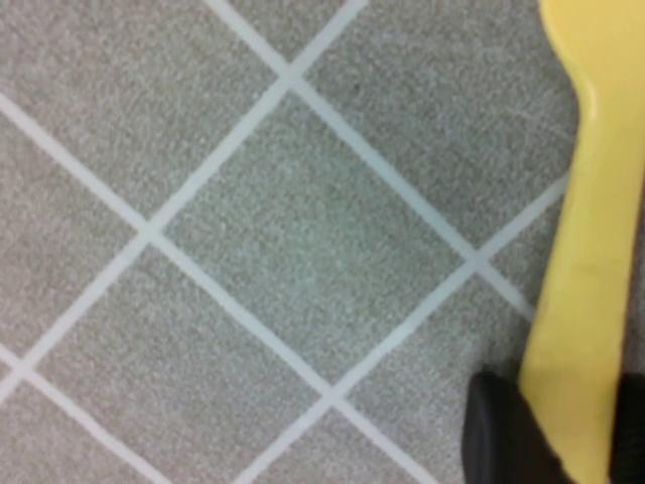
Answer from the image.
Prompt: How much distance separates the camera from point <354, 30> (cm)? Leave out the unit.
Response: 10.6

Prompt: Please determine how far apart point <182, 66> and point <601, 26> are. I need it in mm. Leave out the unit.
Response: 71

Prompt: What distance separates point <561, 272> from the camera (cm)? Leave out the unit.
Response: 10.8

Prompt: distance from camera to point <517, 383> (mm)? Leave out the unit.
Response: 112

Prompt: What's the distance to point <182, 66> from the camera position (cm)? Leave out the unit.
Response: 10.8

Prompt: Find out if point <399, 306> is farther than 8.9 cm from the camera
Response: yep

